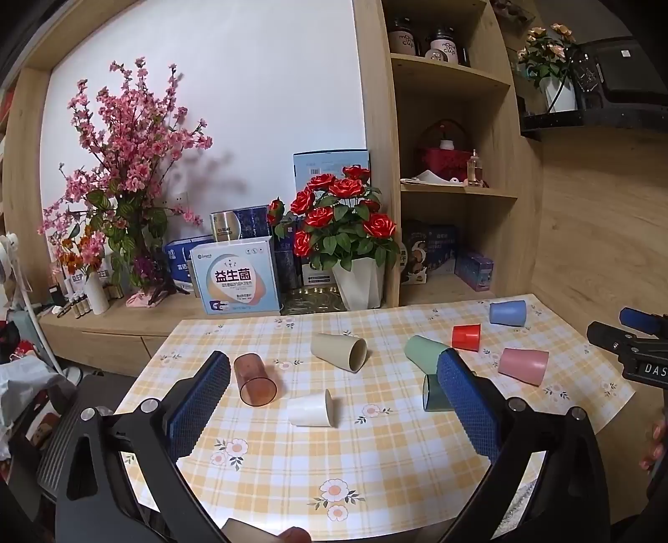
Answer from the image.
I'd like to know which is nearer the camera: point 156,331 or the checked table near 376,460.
It's the checked table near 376,460.
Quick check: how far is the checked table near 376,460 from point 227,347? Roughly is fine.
Somewhere around 18 inches.
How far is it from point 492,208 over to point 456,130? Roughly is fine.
It comes to 13 inches.
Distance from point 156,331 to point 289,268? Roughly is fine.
It's about 21 inches.
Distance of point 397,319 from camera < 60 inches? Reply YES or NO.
YES
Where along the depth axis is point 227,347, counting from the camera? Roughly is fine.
Somewhere near 24 inches.
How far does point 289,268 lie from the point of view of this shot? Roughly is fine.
It's 36 inches away.
